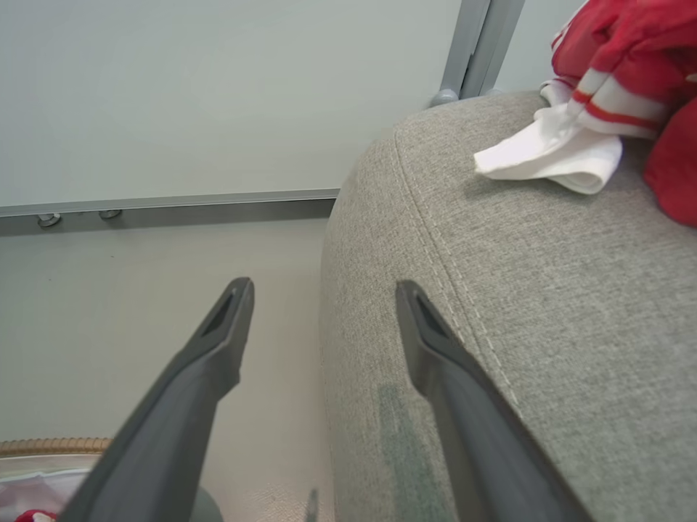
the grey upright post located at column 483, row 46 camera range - 471 mm
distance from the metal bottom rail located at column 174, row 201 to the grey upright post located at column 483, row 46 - 500 mm
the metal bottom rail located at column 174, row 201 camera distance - 556 mm
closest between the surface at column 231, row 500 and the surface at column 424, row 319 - The surface at column 424, row 319
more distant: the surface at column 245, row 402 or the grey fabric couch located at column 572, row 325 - The surface at column 245, row 402
